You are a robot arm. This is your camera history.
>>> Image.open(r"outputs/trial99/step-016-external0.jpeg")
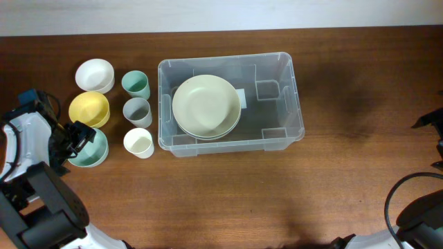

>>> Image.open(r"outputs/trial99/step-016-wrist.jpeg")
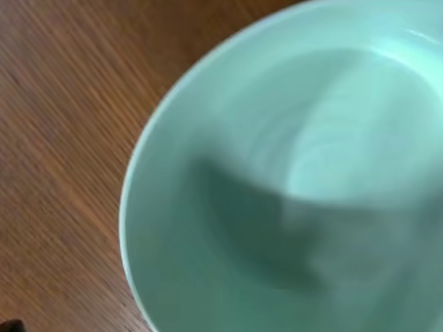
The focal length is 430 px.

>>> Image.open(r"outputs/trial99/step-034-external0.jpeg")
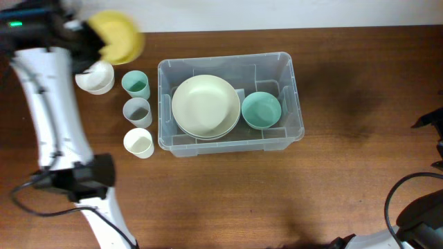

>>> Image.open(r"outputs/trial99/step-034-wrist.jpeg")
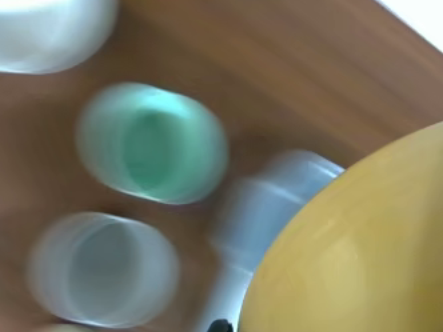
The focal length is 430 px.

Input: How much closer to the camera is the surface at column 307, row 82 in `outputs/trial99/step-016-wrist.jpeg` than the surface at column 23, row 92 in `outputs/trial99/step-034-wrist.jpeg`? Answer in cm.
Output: 16.3 centimetres
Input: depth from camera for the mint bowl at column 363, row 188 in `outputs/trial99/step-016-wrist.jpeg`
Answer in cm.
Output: approx. 15.1 centimetres
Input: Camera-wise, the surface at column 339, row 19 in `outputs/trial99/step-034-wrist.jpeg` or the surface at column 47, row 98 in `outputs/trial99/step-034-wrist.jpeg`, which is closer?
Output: the surface at column 47, row 98 in `outputs/trial99/step-034-wrist.jpeg`
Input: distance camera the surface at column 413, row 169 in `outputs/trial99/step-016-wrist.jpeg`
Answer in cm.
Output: approx. 14.7 centimetres
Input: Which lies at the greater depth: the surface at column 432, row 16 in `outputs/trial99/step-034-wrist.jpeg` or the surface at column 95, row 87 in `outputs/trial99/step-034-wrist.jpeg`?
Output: the surface at column 432, row 16 in `outputs/trial99/step-034-wrist.jpeg`
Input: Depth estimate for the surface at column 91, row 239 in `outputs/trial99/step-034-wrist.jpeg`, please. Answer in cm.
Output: approx. 30.8 centimetres
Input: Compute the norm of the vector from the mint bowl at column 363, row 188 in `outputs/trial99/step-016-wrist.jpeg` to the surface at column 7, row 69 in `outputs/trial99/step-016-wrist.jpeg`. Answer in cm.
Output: approx. 12.6 centimetres
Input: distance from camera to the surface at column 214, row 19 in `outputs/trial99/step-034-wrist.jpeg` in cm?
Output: approx. 33.6 centimetres
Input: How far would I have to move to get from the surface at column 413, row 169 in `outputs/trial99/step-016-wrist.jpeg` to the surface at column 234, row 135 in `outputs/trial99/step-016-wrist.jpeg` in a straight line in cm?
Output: approx. 6.3 centimetres
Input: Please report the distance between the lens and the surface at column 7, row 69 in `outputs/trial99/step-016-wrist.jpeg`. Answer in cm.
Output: approx. 14.5 centimetres
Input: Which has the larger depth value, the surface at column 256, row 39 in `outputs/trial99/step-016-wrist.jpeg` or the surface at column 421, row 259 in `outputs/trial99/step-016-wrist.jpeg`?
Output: the surface at column 421, row 259 in `outputs/trial99/step-016-wrist.jpeg`
